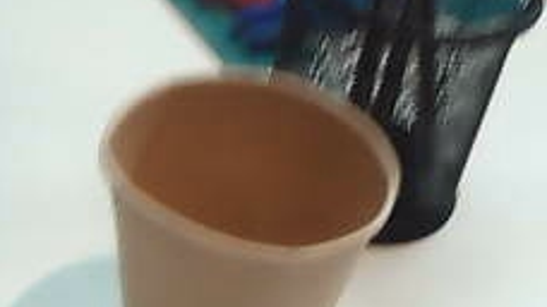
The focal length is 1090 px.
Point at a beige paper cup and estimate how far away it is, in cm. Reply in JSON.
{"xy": [250, 181], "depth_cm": 32.4}
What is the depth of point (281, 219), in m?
0.33
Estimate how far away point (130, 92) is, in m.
0.45
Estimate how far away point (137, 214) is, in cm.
26.4
